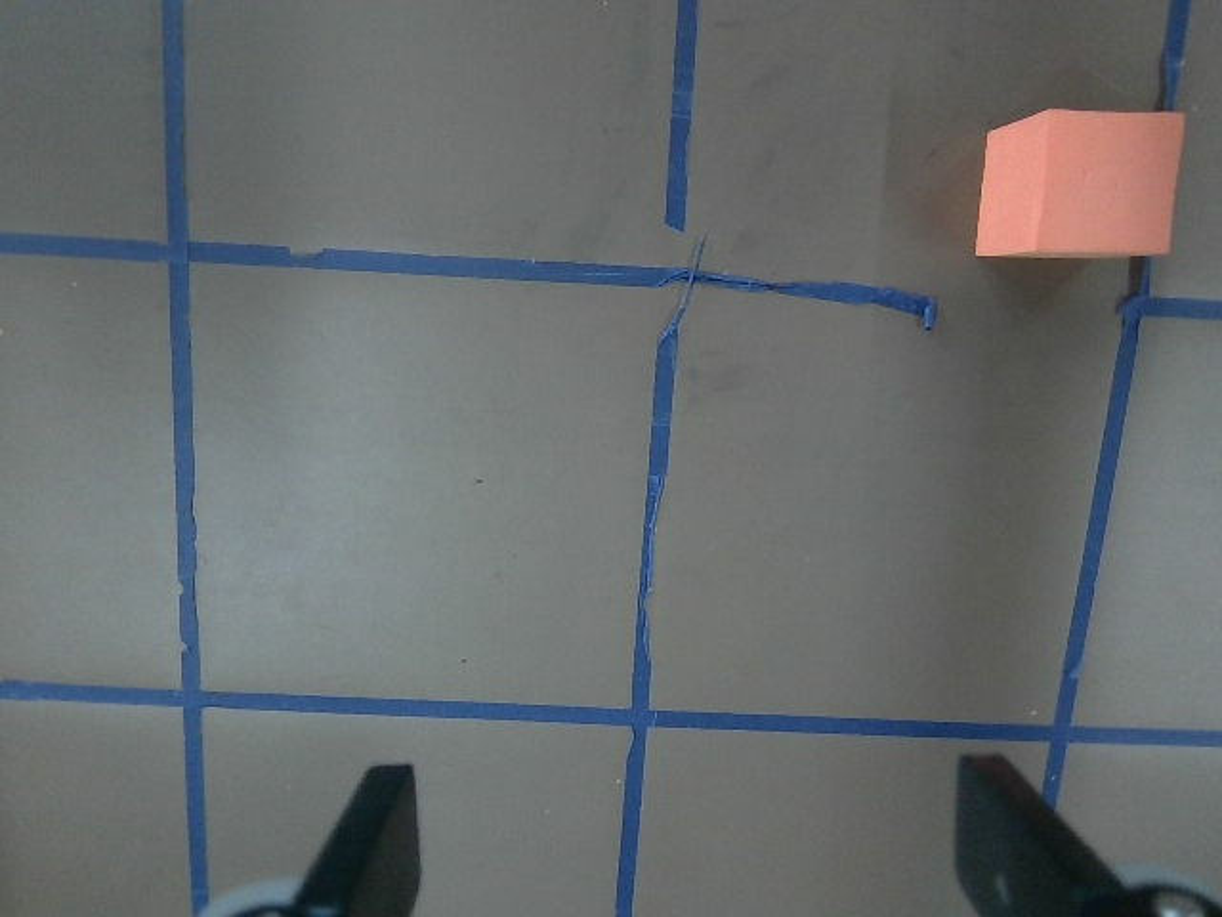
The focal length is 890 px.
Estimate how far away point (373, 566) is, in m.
0.466
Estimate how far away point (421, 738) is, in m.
0.486
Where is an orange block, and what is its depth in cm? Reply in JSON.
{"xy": [1079, 182], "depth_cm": 37.8}
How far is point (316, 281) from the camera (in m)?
0.437
